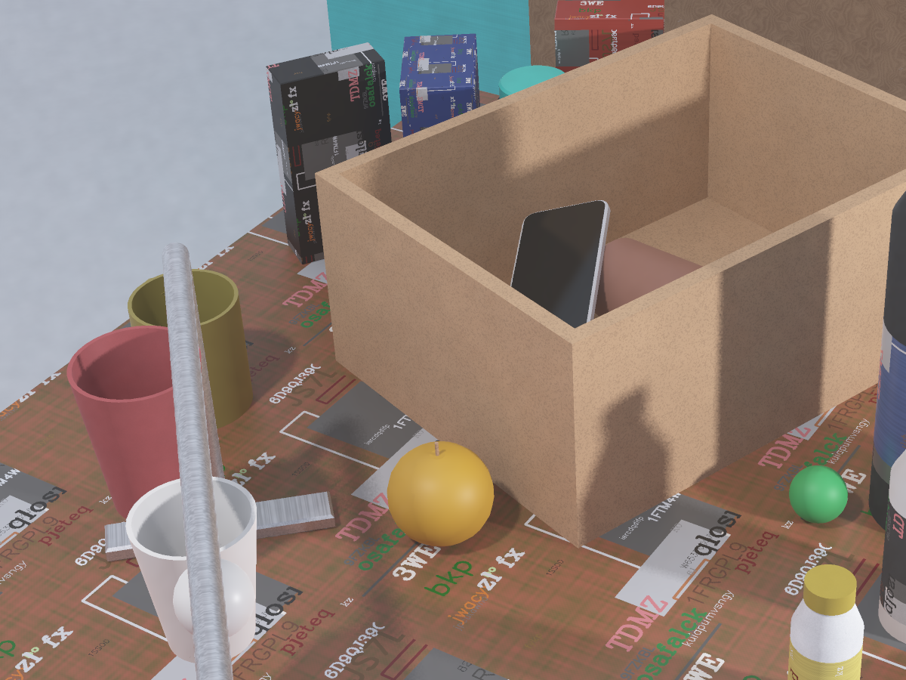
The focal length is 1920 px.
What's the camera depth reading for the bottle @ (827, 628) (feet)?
3.7 feet.
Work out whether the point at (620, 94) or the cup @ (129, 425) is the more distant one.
The point at (620, 94).
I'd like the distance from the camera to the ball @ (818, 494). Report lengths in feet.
4.3 feet.
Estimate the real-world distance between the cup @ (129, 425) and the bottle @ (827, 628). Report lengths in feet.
1.4 feet.
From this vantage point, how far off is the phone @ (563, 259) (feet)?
4.9 feet.
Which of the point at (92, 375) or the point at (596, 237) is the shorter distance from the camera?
The point at (92, 375).
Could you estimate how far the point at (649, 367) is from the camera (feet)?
4.2 feet.
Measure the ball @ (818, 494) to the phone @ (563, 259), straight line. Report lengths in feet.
1.0 feet.
